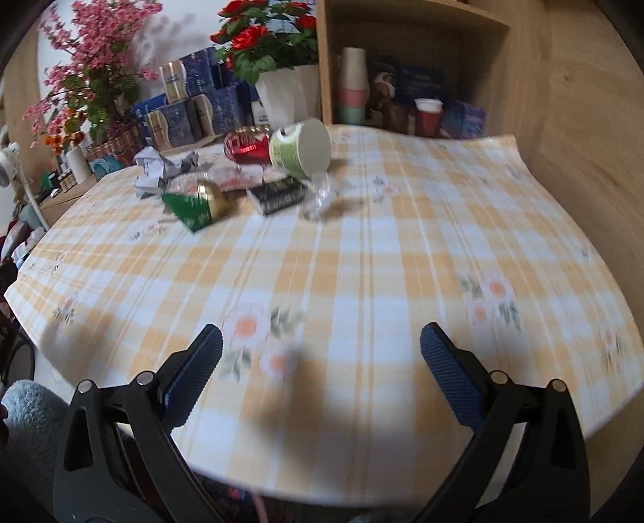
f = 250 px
Q1. Depth reading at pixel (292, 82)? Round it.
A1. 17 inches

Q2. Depth reading at pixel (262, 196)? Round it.
A2. 10 inches

Q3. Depth reading at pixel (370, 317)? Round it.
A3. 7 inches

Q4. Depth reading at pixel (362, 448)? Round it.
A4. 4 inches

Q5. Depth reading at pixel (358, 60)? Round it.
A5. 16 inches

Q6. Depth reading at pixel (254, 457)? Round it.
A6. 4 inches

Q7. Camera distance of pixel (323, 407)? Round it.
A7. 5 inches

Q8. What distance is there between pixel (262, 196) and pixel (370, 317)? Round it.
A8. 7 inches

